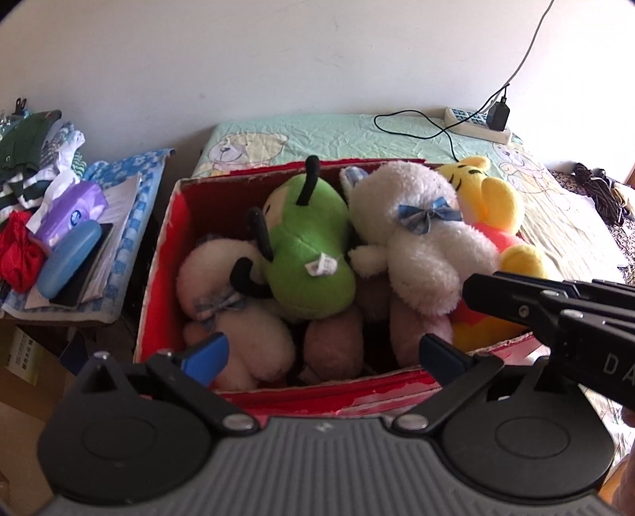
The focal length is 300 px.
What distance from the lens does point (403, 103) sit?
61.7 cm

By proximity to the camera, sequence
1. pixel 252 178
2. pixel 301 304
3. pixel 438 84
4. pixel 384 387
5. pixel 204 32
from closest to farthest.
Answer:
1. pixel 384 387
2. pixel 301 304
3. pixel 252 178
4. pixel 204 32
5. pixel 438 84

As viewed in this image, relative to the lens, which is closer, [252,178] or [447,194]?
[447,194]

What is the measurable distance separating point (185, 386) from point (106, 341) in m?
0.80

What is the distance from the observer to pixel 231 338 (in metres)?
0.19

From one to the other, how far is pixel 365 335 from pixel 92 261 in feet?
1.36

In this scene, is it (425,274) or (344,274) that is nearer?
(425,274)

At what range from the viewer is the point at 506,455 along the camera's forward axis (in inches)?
1.66

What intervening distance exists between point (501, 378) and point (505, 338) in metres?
0.12

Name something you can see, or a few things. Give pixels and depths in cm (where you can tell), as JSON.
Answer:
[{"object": "power strip", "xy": [476, 125], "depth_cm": 57.2}, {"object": "blue bow", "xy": [419, 218], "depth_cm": 18.0}, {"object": "red cardboard box", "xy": [159, 274], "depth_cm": 18.4}, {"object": "blue case", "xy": [72, 258]}, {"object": "purple tissue pack", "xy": [72, 210]}]

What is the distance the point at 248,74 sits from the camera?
52.6 centimetres

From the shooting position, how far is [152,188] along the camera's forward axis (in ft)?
1.53

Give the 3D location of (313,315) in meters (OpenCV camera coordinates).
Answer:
(-0.008, 0.032, 0.181)

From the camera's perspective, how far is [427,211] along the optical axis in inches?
7.02

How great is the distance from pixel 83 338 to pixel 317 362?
83.3 cm

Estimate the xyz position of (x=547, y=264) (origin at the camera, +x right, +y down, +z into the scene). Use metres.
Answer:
(0.138, 0.001, 0.148)

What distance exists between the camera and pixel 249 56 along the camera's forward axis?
0.49 m

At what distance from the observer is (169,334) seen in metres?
0.19
